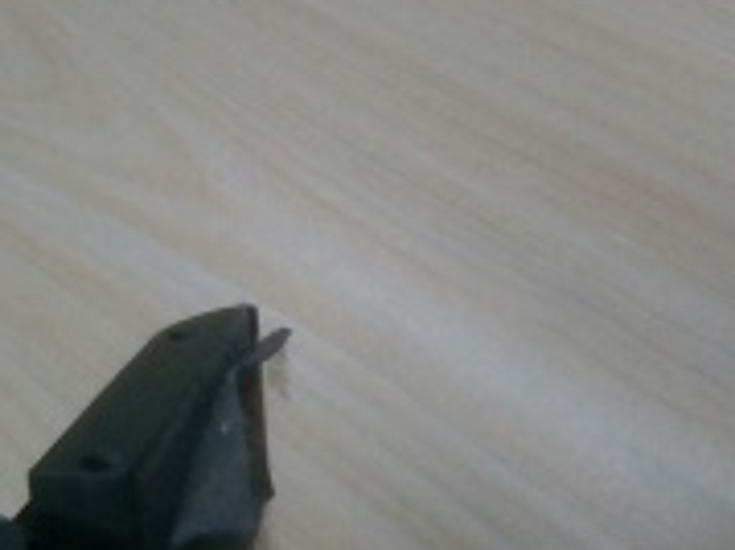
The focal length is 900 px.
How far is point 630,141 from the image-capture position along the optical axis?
0.157 metres

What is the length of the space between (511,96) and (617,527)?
0.082m

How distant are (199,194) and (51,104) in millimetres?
43

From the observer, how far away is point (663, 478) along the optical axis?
126 mm

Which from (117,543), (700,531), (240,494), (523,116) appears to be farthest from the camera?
(523,116)

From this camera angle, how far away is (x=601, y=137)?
15.8 cm

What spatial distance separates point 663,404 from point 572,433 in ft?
0.047

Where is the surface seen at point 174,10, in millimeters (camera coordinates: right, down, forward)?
(-40, -56, 196)

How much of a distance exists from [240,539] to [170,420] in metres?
0.024

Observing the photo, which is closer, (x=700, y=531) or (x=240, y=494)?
(x=240, y=494)

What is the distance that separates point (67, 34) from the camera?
7.82 inches

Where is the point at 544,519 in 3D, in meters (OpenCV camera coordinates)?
(0.026, 0.035, 0.127)

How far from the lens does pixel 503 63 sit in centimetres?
17.2

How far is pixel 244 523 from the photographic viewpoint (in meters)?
0.097

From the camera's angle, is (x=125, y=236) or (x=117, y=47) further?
(x=117, y=47)

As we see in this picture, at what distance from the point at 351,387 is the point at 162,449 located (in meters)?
0.071

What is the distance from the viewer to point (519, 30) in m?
0.175

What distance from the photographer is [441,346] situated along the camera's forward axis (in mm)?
144

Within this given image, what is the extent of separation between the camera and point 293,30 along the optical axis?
0.187m

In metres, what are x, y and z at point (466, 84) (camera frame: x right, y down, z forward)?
(0.019, -0.036, 0.171)

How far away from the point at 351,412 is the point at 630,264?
5.2 centimetres

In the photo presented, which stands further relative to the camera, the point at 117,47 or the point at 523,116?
the point at 117,47

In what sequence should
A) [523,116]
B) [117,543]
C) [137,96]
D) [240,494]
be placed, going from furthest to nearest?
[137,96]
[523,116]
[240,494]
[117,543]
